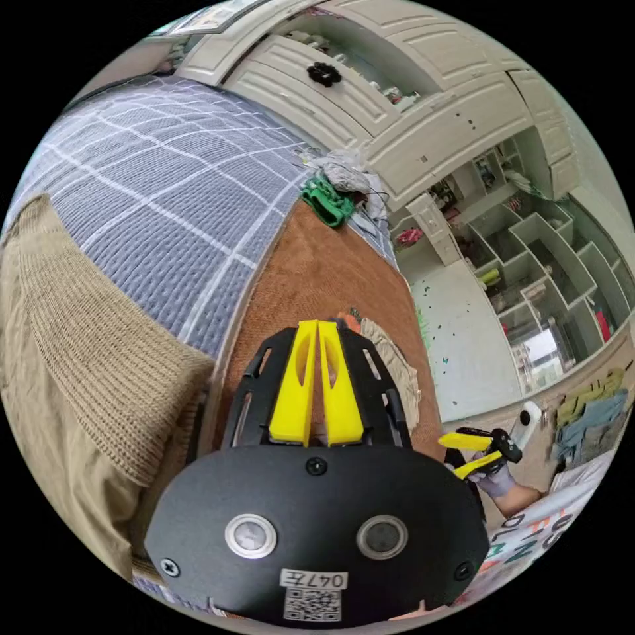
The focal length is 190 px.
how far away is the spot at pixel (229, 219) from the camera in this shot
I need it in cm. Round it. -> 53
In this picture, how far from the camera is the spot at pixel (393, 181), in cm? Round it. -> 189
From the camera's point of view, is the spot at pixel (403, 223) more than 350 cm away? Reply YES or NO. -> NO
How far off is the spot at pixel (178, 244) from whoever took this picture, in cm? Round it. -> 38
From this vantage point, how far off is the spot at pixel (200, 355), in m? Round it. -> 0.25
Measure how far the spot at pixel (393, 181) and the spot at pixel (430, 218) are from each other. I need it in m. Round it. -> 0.79
